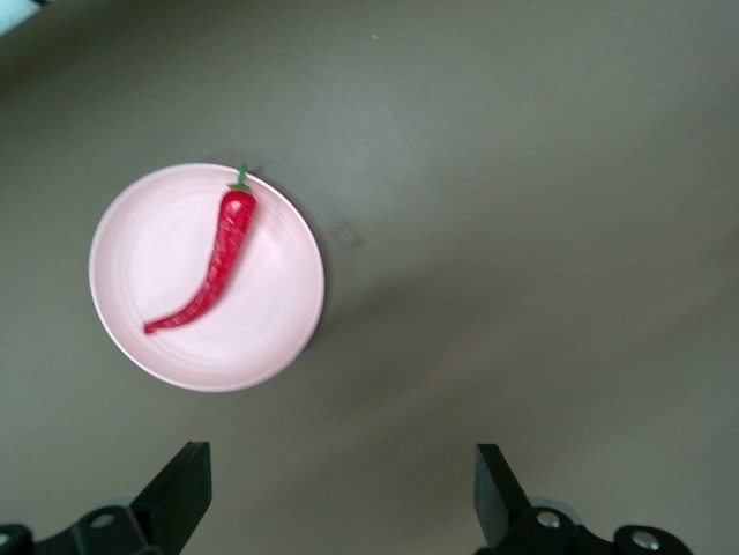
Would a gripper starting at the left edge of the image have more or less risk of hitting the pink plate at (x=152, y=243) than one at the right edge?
more
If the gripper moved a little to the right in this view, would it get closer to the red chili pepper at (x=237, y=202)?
no
